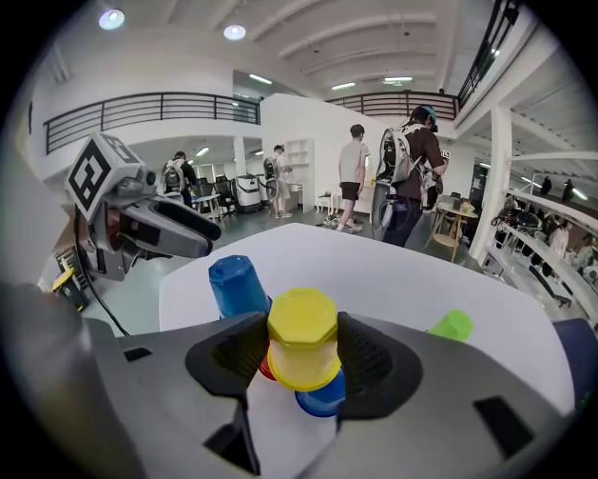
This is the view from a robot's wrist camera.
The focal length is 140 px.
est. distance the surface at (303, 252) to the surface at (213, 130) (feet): 15.9
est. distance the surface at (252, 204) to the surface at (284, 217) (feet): 4.1
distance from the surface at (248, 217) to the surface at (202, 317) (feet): 12.4
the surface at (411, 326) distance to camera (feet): 0.7
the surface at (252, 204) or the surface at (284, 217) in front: surface at (284, 217)
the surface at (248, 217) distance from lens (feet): 12.4
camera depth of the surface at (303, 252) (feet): 1.6
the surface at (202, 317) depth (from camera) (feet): 0.8
